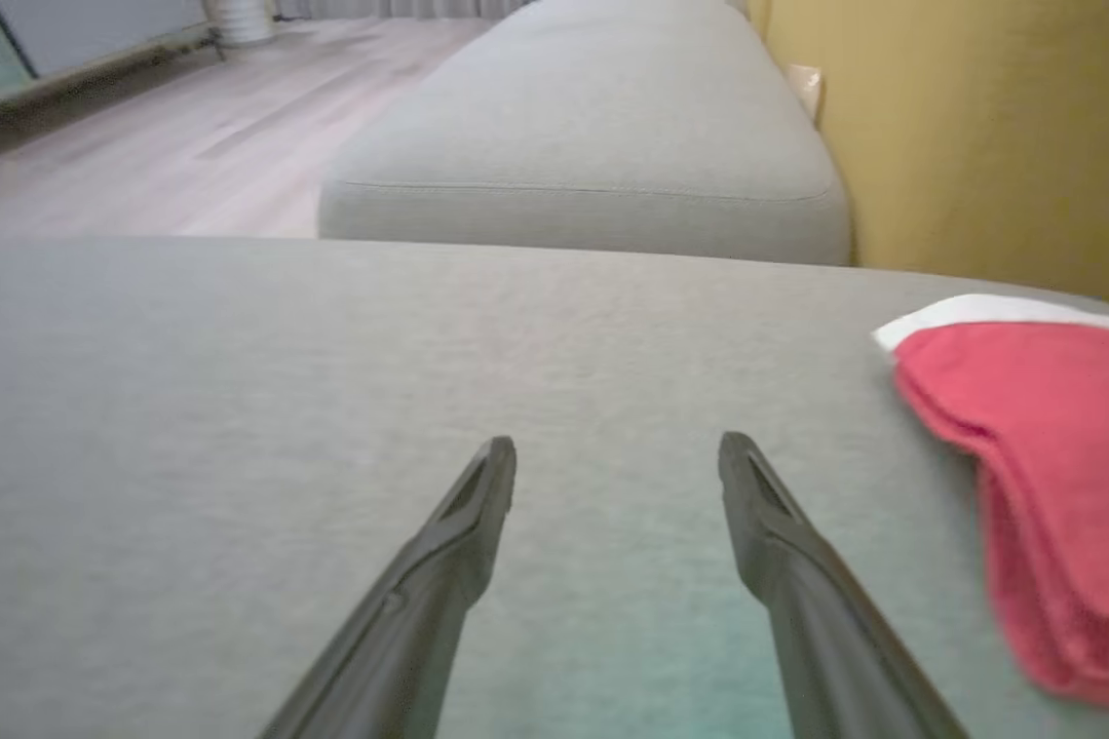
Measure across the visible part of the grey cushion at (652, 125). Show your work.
Real size ≈ 49.0 cm
Endpoints: (387, 111), (816, 134)
Apparent size = √((816 − 387)² + (134 − 111)²) = 430 px
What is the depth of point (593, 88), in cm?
59.2
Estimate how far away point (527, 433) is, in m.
0.195
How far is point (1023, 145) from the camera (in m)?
0.358
